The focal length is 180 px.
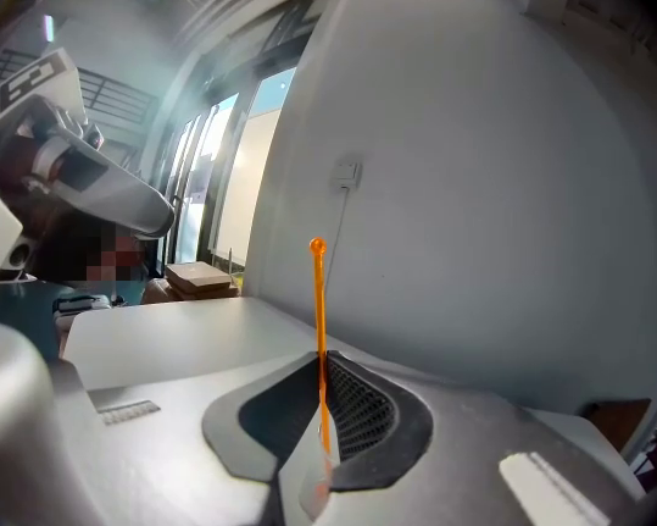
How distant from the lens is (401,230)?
502mm

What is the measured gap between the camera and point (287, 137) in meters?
0.667

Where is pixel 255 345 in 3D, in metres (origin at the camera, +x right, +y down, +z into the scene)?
(-0.171, 0.194, 0.392)

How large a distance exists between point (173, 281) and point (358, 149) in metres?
0.838

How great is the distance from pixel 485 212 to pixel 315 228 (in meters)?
0.521

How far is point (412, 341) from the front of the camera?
18.79 inches

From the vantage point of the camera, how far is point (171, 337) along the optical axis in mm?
320

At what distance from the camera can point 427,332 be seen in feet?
1.513

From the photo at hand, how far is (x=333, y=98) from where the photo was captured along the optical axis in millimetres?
590

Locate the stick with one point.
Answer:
(318, 306)

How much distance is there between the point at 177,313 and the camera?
422 millimetres

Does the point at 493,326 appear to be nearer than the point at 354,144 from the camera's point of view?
Yes

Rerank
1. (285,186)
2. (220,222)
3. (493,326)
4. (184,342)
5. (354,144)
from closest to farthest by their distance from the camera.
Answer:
(184,342) → (493,326) → (354,144) → (285,186) → (220,222)

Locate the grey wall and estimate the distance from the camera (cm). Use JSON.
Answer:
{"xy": [485, 198], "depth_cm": 39.5}

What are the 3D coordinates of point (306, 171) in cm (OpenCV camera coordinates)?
(-8.2, -34.2, 64.4)

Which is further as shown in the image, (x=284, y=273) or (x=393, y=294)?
(x=284, y=273)

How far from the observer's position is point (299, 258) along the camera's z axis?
0.654 m

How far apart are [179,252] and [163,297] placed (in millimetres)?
1477

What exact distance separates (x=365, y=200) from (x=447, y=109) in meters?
0.413
